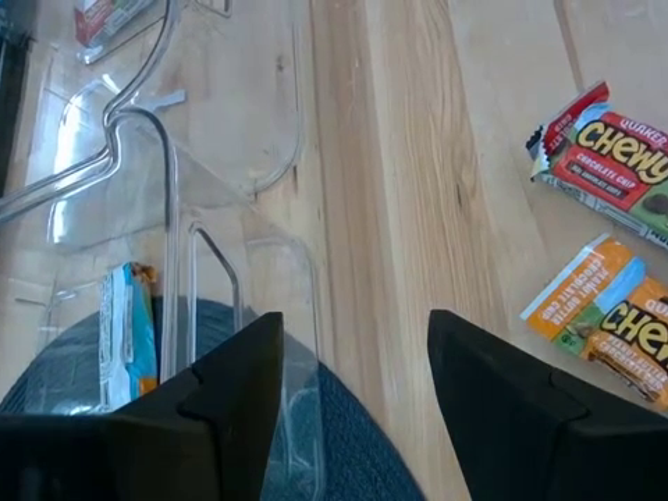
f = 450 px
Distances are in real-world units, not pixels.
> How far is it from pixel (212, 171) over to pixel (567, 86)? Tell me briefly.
I'd say 19.5 centimeters.
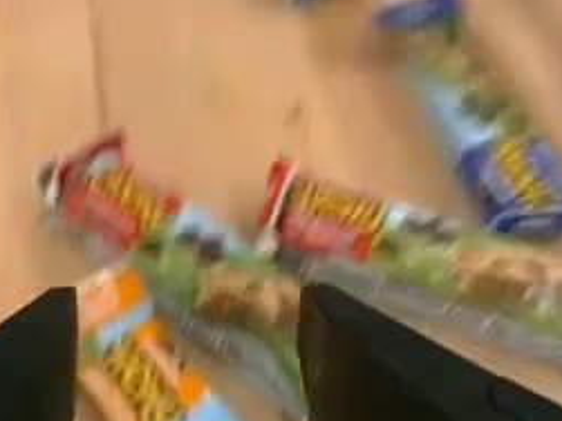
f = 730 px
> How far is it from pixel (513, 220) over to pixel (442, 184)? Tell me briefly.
I'd say 3.1 centimeters.
